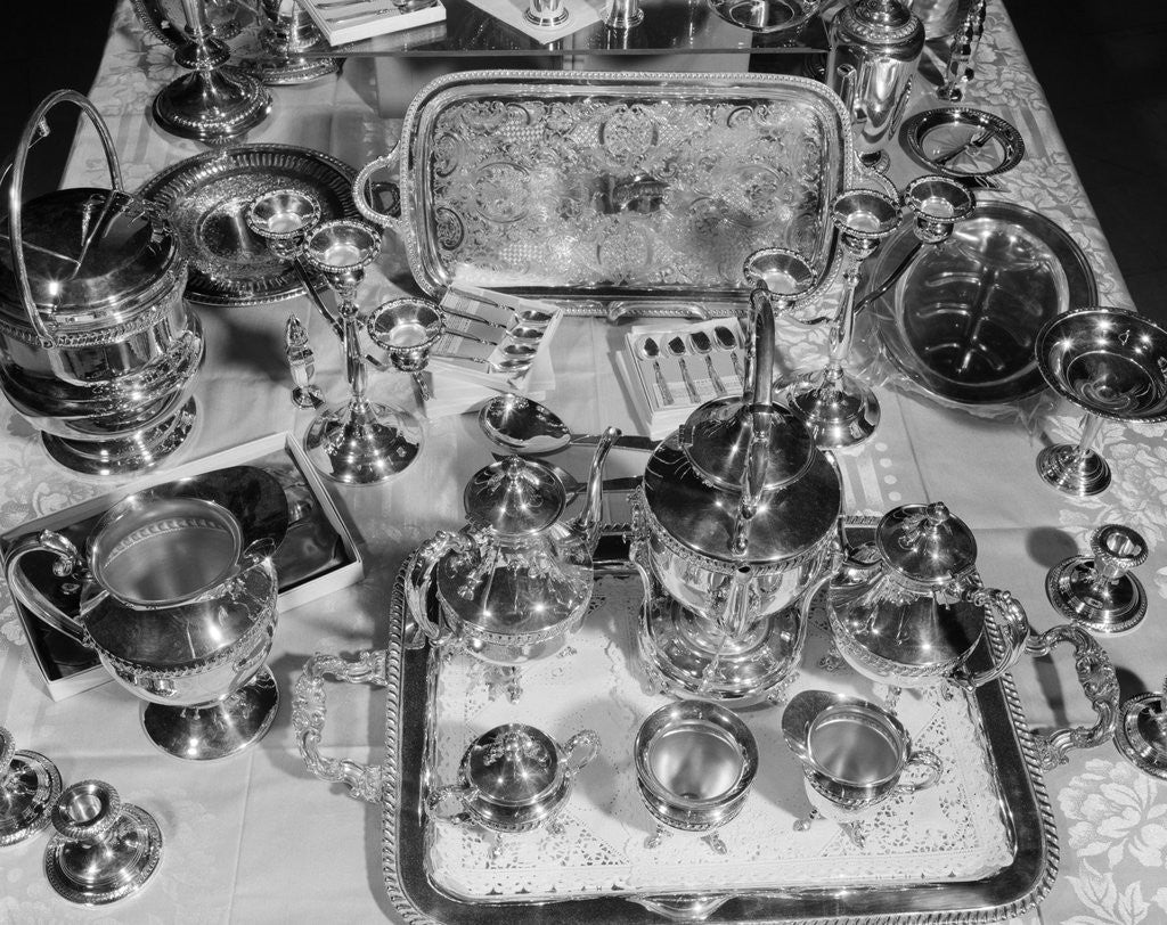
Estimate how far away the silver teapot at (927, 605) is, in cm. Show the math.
Edges: (827, 611), (1025, 612)
Physical span across the line of sight ≈ 17.3 cm
Apparent span = √((1025 - 827)² + (612 - 611)²) = 198 px
Focal length ≈ 1220 px
Distance = focal length × physical span / apparent span = 1220 × 17.3 / 198 = 106.6 cm
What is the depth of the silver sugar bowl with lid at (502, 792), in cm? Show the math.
Edges: (426, 811), (598, 741)
Physical span across the line of sight ≈ 14.8 cm
Apparent span = √((598 - 426)² + (811 - 741)²) = 186 px
Distance = focal length × physical span / apparent span = 1220 × 14.8 / 186 = 97.1 cm
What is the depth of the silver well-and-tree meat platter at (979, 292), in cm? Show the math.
Edges: (1068, 232), (919, 389)
Physical span across the line of sight ≈ 26.5 cm
Apparent span = √((1068 - 919)² + (389 - 232)²) = 216 px
Distance = focal length × physical span / apparent span = 1220 × 26.5 / 216 = 149.7 cm
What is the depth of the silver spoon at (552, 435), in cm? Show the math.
Edges: (493, 398), (651, 450)
Physical span across the line of sight ≈ 18.5 cm
Apparent span = √((651 - 493)² + (450 - 398)²) = 166 px
Distance = focal length × physical span / apparent span = 1220 × 18.5 / 166 = 136.0 cm
